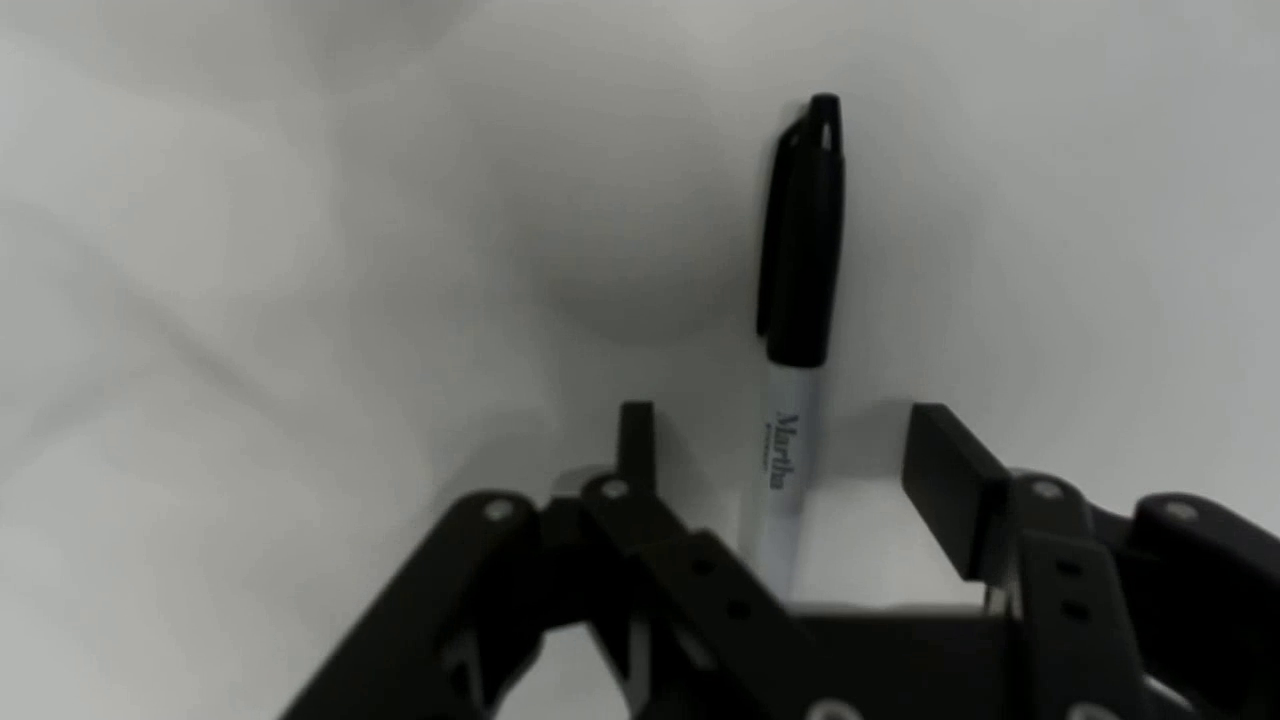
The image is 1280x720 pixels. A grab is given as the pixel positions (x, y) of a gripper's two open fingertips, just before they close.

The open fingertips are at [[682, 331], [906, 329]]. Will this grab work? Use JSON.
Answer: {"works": true}

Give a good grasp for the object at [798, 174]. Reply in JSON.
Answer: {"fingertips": [[688, 345], [893, 368]]}

